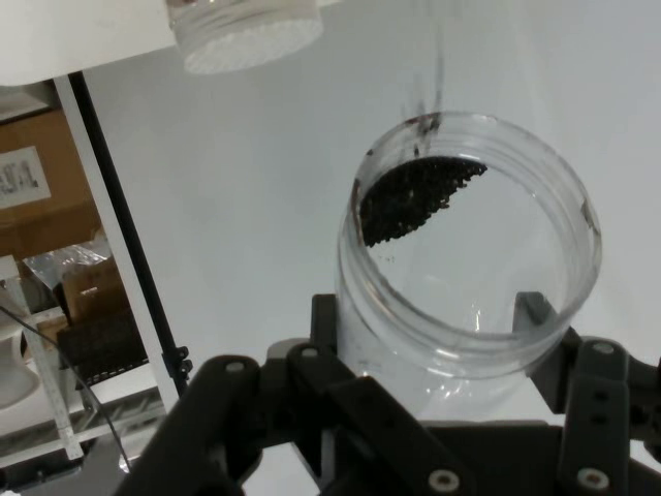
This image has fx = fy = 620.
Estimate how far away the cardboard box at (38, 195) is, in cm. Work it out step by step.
Real size ≈ 24.5 cm
Edge pixels: (18, 121), (53, 249)
Size in the image = √((53 − 18)² + (249 − 121)²) = 133 px
Distance = focal length × real size ÷ size in the image = 620 × 24.5 ÷ 133 = 114.2 cm
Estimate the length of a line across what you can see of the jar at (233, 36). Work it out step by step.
Real size ≈ 6.4 cm
Edge pixels: (176, 36), (317, 36)
Size in the image = 317 − 176 = 141 px
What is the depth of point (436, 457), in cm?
9.7
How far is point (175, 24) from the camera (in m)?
0.26
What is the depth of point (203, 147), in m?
0.99
